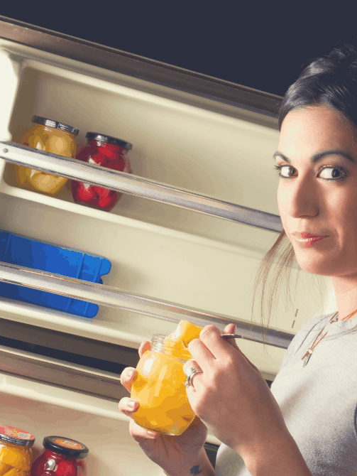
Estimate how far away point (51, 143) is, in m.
1.246
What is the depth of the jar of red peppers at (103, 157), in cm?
126.9
